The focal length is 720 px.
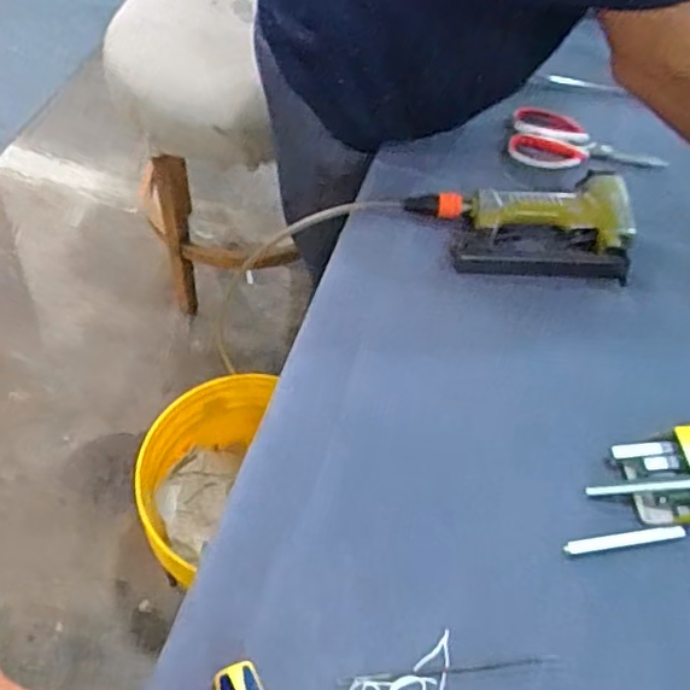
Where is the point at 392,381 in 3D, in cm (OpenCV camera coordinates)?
(4.5, 3.5, 68.4)

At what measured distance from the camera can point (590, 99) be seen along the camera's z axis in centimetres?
88.9

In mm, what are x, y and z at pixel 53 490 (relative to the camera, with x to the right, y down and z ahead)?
(-544, 272, 1354)

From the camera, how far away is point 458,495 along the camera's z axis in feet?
2.052

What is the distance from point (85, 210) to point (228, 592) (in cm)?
147.1

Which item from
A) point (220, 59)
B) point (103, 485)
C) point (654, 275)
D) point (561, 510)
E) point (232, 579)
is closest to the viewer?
point (232, 579)

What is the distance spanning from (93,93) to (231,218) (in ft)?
1.923

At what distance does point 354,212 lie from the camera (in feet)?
2.578

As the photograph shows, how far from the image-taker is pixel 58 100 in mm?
1966

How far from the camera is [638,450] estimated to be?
637mm

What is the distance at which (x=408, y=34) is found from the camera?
75.5 centimetres

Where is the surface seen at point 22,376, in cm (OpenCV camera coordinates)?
(-67.5, 6.7, 151.6)

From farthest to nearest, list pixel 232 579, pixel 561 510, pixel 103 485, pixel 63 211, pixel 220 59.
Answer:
pixel 63 211
pixel 103 485
pixel 220 59
pixel 561 510
pixel 232 579

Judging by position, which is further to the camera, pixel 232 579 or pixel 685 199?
pixel 685 199

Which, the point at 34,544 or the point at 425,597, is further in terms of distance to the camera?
the point at 34,544

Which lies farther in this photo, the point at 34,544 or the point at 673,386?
the point at 34,544

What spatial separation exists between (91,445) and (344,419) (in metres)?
0.908

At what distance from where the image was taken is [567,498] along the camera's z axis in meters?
0.625

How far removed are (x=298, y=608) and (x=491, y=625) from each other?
0.489 feet

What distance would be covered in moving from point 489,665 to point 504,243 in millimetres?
416

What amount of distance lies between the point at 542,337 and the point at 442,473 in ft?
0.598

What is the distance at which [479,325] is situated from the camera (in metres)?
0.719

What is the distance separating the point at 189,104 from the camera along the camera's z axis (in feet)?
3.890
